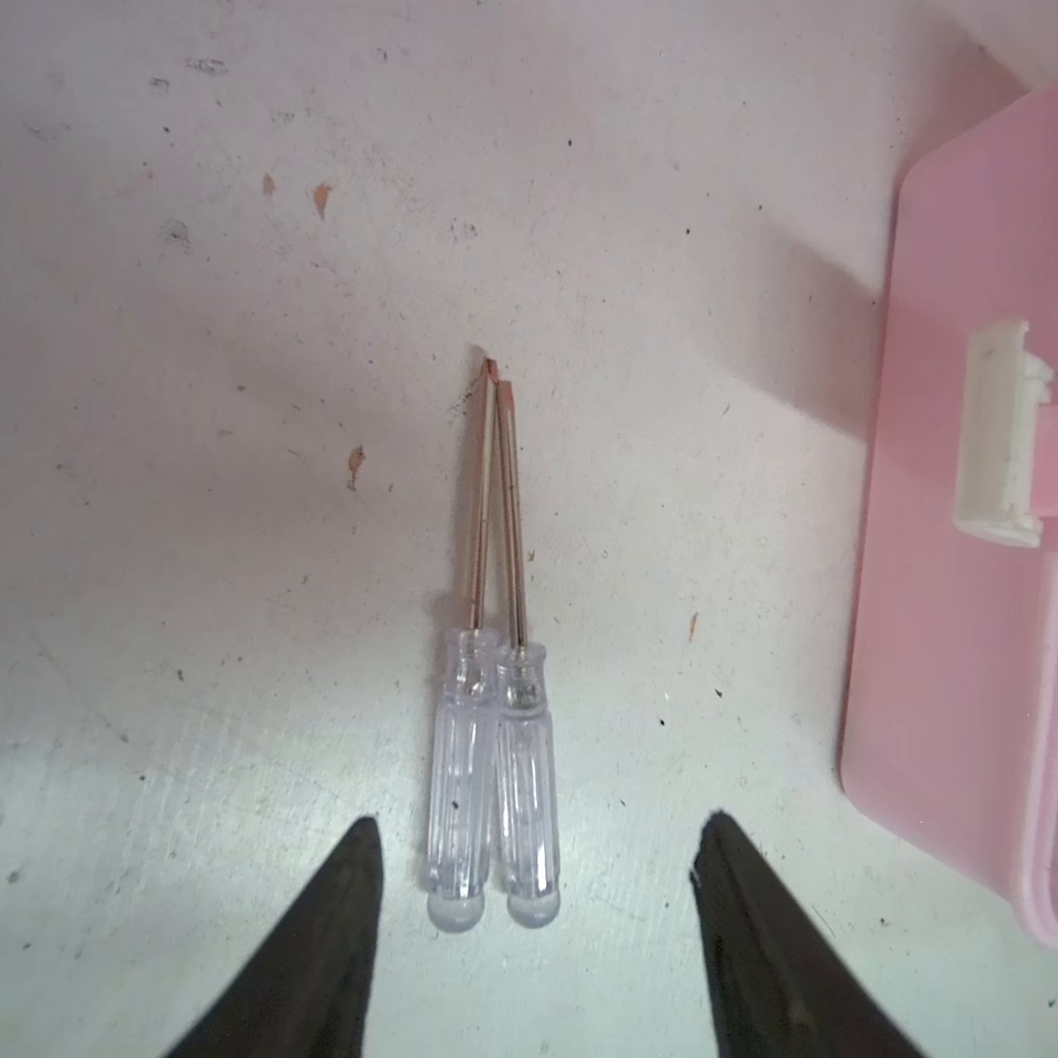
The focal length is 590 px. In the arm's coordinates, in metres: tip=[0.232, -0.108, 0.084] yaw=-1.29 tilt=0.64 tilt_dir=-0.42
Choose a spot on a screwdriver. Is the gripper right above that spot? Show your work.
Screwdriver: pixel (526, 725)
Going straight down, the gripper lands at: (407, 718)
Offset right in the picture ≈ 0.030 m
Offset up in the picture ≈ -0.002 m
Picture right, in the arm's axes = (cos(yaw), sin(yaw)) = (cos(-1.29), sin(-1.29)) = (0.277, -0.961)
Picture up, in the arm's axes = (-sin(yaw), cos(yaw)) = (0.961, 0.277)
Move = offset right · picture right + offset up · picture up = 0.030 · (0.277, -0.961) + (-0.002) · (0.961, 0.277) = (0.006, -0.029) m
Goal = tip + move = (0.232, -0.108) + (0.006, -0.029) = (0.238, -0.137) m
Length of the move = √(0.006² + (-0.029)²) = 0.030 m
Lined up (within 0.02 m)? 0.030 ≥ 0.02, so no
